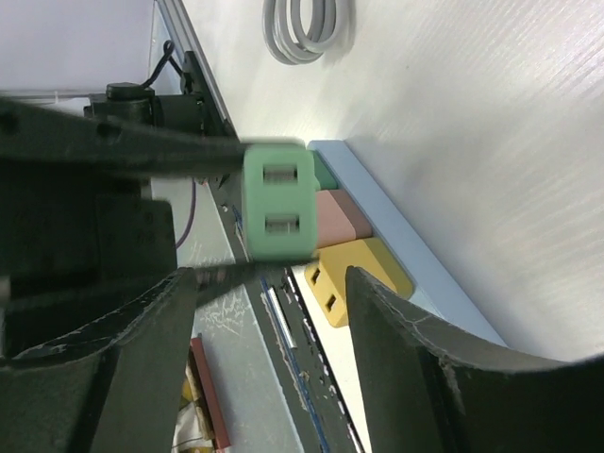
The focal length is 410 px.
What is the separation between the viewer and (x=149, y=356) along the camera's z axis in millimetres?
91

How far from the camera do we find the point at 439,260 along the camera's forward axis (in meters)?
0.24

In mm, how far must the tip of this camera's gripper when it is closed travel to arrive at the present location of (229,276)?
18

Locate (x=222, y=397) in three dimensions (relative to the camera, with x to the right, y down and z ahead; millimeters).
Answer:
(-140, 299, 701)

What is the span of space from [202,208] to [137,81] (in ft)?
1.23

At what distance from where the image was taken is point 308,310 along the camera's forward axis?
1.299 ft

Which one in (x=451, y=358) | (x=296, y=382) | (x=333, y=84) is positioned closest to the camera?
(x=451, y=358)

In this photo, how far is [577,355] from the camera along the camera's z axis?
0.19 meters

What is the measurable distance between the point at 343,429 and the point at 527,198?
10.68 inches

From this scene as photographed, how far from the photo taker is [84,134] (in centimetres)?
14.0

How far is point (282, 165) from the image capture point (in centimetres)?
15.1

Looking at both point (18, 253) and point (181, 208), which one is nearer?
point (18, 253)

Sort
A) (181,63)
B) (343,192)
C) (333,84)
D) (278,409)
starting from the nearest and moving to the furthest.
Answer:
1. (343,192)
2. (333,84)
3. (278,409)
4. (181,63)

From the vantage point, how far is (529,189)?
0.19m

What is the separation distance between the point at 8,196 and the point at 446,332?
0.464 feet

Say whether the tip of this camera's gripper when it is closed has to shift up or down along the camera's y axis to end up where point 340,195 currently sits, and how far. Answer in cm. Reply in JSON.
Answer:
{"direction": "up", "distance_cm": 3.7}

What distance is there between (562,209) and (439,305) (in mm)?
72

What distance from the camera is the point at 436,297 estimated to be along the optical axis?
22.0 centimetres

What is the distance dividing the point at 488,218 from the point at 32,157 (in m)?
0.20

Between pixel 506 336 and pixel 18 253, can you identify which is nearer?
pixel 18 253

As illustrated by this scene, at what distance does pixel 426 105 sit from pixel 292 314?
259 mm

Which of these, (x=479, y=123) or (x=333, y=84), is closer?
(x=479, y=123)

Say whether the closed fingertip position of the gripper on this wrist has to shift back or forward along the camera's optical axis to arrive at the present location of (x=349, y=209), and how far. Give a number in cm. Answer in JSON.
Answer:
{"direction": "forward", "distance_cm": 10.4}

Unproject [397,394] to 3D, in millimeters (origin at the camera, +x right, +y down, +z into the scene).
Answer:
(20, 36, 89)

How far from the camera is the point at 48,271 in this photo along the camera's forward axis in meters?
0.14

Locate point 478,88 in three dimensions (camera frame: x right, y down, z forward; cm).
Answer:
(8.7, -6.8, 20.7)

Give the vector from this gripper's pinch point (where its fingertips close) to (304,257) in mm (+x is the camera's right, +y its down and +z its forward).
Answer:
(13, -5, 9)
